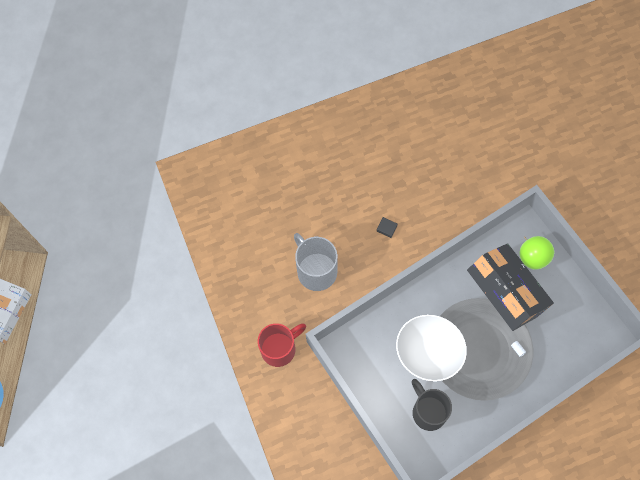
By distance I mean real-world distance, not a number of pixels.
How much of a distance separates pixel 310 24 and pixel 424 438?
61.56 inches

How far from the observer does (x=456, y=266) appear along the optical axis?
197.9 centimetres

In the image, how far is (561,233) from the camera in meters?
1.958

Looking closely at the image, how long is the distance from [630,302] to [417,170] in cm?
54.4

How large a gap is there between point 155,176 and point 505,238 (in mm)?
1206

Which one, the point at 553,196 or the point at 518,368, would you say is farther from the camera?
the point at 553,196

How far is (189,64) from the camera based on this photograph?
289.0 cm

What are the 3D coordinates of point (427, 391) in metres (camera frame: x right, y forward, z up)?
(0.215, 1.801, -0.302)

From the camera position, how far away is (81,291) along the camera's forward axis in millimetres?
2644

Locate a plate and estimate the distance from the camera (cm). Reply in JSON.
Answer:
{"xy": [488, 351], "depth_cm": 191.1}

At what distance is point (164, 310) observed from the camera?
103.16 inches

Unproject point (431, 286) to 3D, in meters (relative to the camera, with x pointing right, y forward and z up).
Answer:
(0.243, 1.965, -0.101)

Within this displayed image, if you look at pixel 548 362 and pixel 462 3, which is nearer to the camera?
pixel 548 362

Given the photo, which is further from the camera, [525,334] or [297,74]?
[297,74]

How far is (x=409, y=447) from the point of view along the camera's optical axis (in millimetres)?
1851

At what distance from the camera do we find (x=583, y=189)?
6.685 feet

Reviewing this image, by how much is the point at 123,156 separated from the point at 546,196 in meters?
1.356

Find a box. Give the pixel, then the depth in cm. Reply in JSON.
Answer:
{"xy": [510, 286], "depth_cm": 186.2}

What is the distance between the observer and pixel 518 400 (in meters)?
1.879
